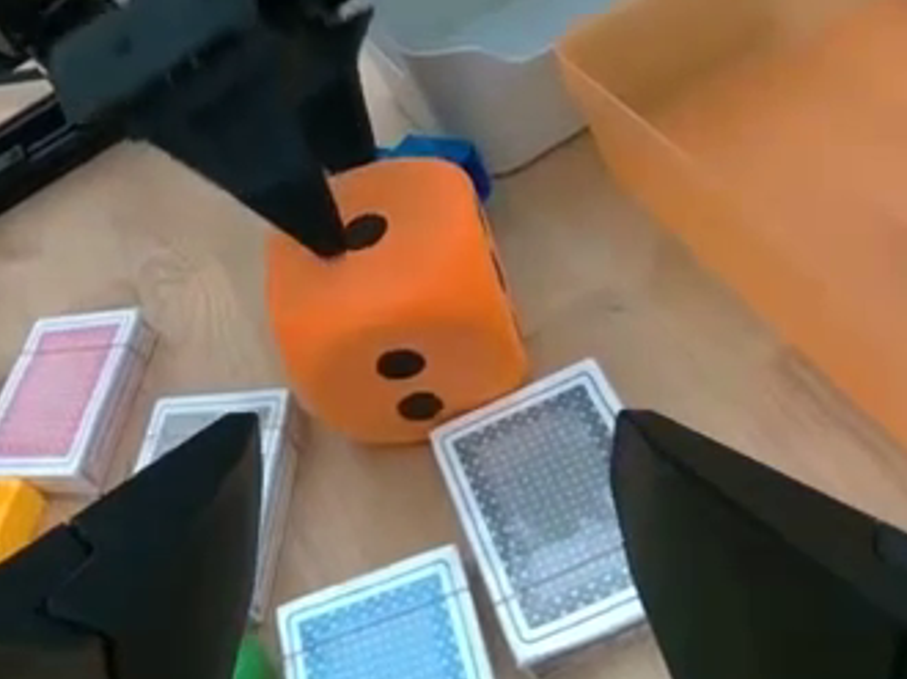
which direction should the gripper slide sideways so it gets farther from the orange bin located at (900, 97)?
Left.
Along the gripper's pointing axis, does a displacement of 13 cm bring the fingertips beyond the plane level with the orange bin located at (900, 97)?
No.
